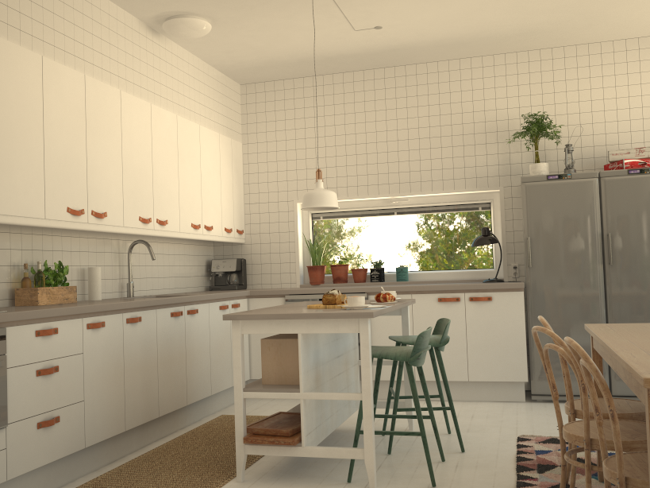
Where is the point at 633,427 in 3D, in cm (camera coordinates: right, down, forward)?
(120, 71, 276)

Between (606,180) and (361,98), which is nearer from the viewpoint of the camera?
(606,180)

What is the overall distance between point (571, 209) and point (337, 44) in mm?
2250

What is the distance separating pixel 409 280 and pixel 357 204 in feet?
2.81

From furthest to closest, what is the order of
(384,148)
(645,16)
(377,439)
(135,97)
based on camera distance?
(384,148)
(645,16)
(135,97)
(377,439)

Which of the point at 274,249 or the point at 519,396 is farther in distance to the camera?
the point at 274,249

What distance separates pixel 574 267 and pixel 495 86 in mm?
1750

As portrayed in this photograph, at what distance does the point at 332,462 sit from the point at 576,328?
2.44 meters

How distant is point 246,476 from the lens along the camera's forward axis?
3.72 meters

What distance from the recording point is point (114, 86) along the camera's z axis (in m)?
4.61

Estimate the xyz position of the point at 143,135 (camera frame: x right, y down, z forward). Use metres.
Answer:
(-1.28, -0.76, 4.93)

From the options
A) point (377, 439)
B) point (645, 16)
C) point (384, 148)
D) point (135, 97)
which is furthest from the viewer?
point (384, 148)

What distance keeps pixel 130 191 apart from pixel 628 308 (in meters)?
3.72

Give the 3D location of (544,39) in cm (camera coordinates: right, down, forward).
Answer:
(179, -167, 578)

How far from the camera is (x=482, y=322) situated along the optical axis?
18.2 ft

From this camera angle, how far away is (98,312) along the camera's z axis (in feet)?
12.9

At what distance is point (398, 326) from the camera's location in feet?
18.8

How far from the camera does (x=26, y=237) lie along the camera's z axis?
4.19 m

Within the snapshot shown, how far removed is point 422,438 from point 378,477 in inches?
14.1

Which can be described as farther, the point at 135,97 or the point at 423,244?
the point at 423,244

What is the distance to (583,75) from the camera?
594 cm

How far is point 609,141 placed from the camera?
5.87 m

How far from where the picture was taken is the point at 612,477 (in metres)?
2.19
